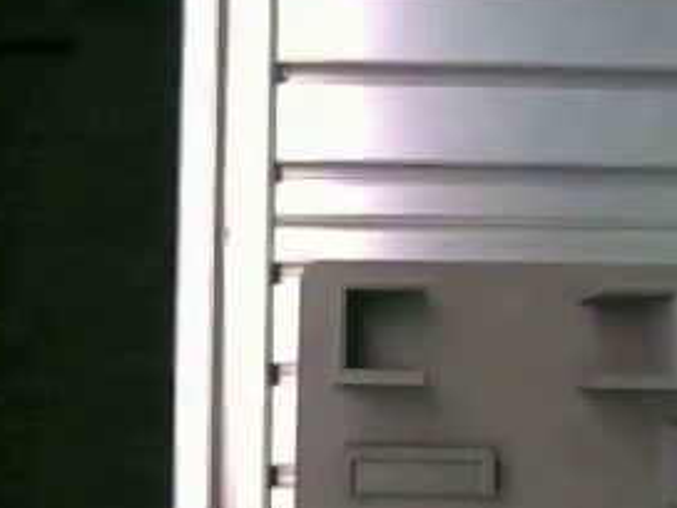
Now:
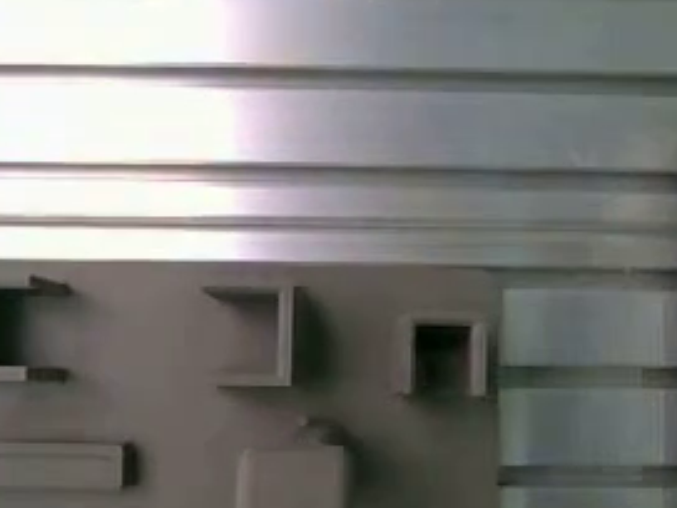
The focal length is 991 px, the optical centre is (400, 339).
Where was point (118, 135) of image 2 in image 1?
[467, 136]
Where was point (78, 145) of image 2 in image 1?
[426, 146]
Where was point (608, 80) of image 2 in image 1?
out of view
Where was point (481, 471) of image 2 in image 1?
out of view
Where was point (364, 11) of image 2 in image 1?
out of view
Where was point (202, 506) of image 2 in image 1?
out of view
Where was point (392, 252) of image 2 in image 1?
out of view
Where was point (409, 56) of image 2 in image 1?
out of view
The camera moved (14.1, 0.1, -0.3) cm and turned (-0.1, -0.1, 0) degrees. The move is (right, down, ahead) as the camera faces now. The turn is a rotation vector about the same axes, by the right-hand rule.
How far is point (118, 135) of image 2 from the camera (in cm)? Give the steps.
In image 1: (467, 136)
Lens distortion: small
Corrected for the turn = (467, 136) rotated by (0.1, 0.1, 0) degrees = (469, 134)
Parallax in x = 469 - 118 = 351 px
Pixels from centre = 469 - 400 = 69 px
Depth = (focal length * move right - pixels from centre * move ahead) / parallax = (991 * 14.1 - 69 * (-0.3)) / 351 = (13973.1 - (-20.7)) / 351 = 13993.8 / 351 = 39.9 cm
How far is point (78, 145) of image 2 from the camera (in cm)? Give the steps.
In image 1: (426, 146)
Lens distortion: small
Corrected for the turn = (426, 146) rotated by (0.1, 0.1, 0) degrees = (428, 144)
Parallax in x = 428 - 78 = 350 px
Pixels from centre = 428 - 400 = 28 px
Depth = (focal length * move right - pixels from centre * move ahead) / parallax = (991 * 14.1 - 28 * (-0.3)) / 350 = (13973.1 - (-8.4)) / 350 = 13981.5 / 350 = 39.9 cm
